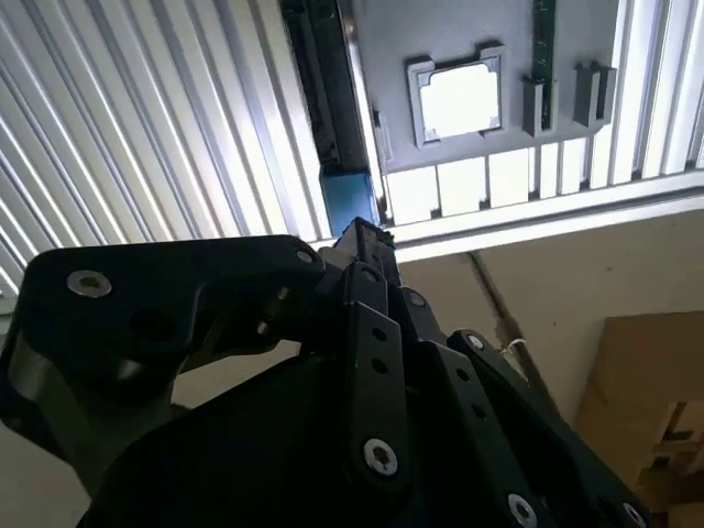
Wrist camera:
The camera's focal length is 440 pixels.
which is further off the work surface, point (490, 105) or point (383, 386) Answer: point (383, 386)
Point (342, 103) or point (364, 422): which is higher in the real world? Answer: point (364, 422)
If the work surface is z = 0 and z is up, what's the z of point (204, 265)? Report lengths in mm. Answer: 242
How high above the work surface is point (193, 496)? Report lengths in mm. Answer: 288
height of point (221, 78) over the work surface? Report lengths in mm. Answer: 0
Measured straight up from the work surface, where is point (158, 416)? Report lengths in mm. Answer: 274
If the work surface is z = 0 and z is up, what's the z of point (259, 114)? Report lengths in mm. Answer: 0
